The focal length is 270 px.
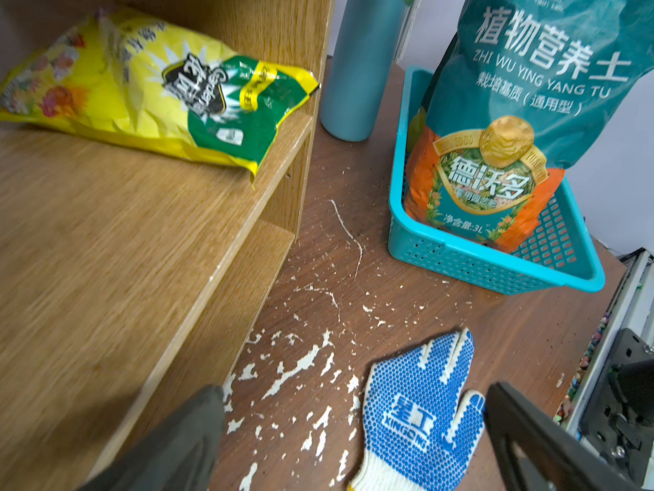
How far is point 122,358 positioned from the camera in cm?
11.5

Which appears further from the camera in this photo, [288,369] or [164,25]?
[288,369]

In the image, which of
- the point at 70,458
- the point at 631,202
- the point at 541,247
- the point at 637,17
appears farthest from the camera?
the point at 631,202

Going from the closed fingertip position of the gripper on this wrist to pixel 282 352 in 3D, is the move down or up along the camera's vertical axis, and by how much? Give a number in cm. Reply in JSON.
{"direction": "down", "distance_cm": 5.4}

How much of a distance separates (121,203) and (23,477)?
103 mm

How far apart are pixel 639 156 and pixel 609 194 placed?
0.079 meters

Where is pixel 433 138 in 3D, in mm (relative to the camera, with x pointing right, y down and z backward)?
(136, -127, -339)

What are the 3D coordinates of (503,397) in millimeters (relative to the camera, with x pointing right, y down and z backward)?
(55, 44, -81)

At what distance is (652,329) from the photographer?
1.315 feet

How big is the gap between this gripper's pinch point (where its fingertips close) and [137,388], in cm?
8.1

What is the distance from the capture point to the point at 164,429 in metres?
0.078

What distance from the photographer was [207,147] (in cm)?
14.6

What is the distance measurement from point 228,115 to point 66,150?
85 millimetres

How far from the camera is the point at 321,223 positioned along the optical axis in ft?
1.265

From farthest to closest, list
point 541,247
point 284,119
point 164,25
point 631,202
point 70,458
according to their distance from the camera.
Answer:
point 631,202, point 541,247, point 284,119, point 164,25, point 70,458

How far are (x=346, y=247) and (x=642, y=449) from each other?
1.357 ft

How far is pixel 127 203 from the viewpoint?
0.149 metres

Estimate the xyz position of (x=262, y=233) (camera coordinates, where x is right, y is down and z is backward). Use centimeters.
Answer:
(-7.4, -1.4, -33.4)

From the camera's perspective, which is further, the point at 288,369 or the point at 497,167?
the point at 497,167

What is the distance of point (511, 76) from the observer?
10.53 inches

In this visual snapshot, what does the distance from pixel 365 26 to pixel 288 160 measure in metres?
0.281

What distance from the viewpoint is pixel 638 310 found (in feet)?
1.366

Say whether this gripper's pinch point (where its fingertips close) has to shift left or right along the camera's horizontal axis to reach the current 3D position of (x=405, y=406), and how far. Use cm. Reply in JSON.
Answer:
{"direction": "right", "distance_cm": 7.3}

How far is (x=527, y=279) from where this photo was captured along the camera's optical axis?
1.032 feet

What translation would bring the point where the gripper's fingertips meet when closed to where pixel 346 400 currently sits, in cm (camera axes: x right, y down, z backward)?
(1.3, 9.6, -18.3)

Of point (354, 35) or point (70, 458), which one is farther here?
point (354, 35)

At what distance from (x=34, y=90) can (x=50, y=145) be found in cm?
2.5
